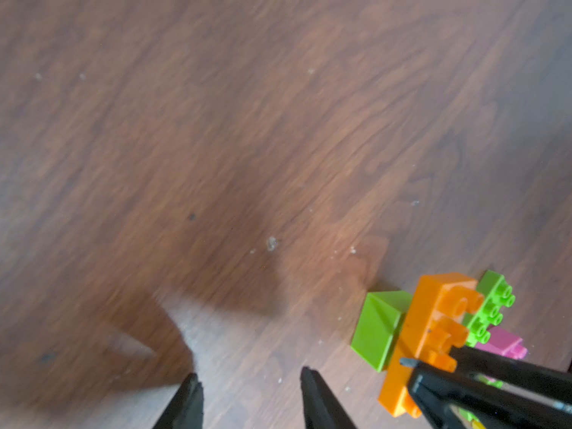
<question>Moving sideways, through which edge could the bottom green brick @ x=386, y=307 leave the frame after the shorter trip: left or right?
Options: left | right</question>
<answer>right</answer>
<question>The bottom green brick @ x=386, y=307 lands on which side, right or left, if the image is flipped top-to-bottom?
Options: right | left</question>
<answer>right</answer>
